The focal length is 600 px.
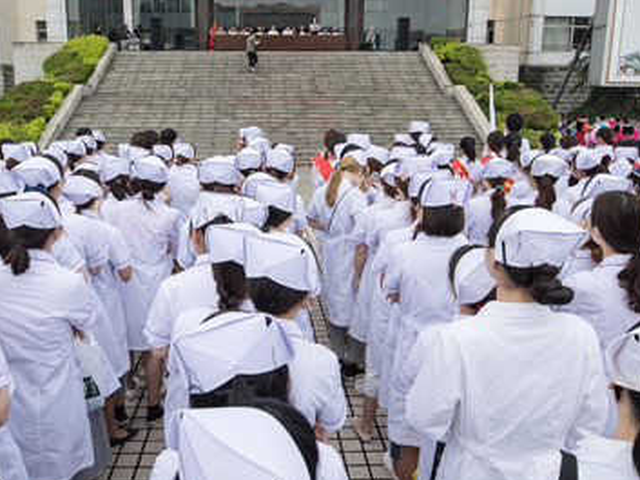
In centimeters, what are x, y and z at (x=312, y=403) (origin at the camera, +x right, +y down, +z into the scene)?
(-3, 59, 224)

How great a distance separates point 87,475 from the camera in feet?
11.4

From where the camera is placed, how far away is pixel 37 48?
843 inches

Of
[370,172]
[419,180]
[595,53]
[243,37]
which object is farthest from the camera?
[243,37]

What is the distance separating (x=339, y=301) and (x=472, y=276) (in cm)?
277

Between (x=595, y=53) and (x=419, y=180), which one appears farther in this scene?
(x=595, y=53)

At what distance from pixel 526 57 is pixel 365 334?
2485 cm

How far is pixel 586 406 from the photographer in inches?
92.7

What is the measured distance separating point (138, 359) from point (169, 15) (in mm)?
24196

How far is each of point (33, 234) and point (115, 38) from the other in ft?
82.6

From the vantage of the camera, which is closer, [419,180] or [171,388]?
[171,388]

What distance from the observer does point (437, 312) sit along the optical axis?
3571 mm

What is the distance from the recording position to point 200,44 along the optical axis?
2603 centimetres

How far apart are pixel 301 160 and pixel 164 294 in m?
13.1

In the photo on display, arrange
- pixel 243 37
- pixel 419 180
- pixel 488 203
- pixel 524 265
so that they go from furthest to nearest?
pixel 243 37 > pixel 488 203 > pixel 419 180 > pixel 524 265

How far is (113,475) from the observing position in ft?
13.0

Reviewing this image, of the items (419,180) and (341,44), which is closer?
(419,180)

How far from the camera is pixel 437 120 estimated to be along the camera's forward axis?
17867 mm

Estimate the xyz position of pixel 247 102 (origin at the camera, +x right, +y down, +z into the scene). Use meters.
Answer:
(-2.29, -4.35, 18.64)

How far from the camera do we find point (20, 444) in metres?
2.99

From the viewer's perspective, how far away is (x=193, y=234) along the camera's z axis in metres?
3.67

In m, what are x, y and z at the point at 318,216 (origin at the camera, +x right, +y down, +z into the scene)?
(-0.03, -0.24, 5.94)

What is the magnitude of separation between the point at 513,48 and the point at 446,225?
21676 mm
